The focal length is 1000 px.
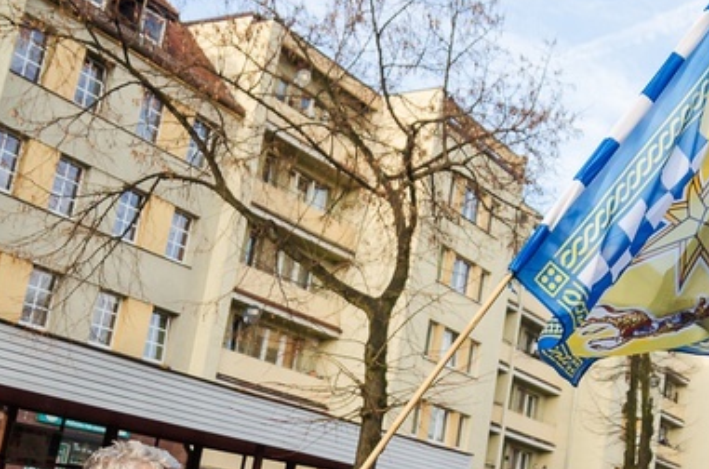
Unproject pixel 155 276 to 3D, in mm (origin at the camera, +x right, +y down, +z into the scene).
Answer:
(-6410, 1404, 33369)

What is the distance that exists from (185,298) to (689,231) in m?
29.1

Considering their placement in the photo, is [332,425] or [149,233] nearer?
[332,425]

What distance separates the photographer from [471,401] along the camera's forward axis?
144 feet

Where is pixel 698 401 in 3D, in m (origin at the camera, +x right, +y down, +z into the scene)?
(23.49, 11.32, 65.51)

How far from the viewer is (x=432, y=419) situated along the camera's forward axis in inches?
1658

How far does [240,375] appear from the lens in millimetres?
35958

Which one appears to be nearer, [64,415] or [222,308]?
[64,415]

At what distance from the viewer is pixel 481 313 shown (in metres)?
4.67

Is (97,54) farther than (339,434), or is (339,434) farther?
(339,434)

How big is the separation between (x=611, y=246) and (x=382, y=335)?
7.25m

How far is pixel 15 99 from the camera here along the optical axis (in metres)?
29.9

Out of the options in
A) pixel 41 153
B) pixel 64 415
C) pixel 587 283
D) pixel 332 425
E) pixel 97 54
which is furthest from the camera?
pixel 41 153

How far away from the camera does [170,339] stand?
3401 cm

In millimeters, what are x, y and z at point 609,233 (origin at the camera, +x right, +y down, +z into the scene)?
(1611, -10, 6195)

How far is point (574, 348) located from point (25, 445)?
46.2 ft

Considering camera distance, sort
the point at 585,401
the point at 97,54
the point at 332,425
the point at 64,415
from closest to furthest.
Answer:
the point at 97,54 < the point at 64,415 < the point at 332,425 < the point at 585,401

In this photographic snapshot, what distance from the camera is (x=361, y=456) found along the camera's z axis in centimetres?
1388

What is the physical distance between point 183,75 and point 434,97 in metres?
3.75

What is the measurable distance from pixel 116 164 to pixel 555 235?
27644 millimetres

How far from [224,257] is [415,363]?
8.76 m

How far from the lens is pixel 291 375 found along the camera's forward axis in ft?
126

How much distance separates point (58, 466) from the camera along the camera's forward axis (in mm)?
18904
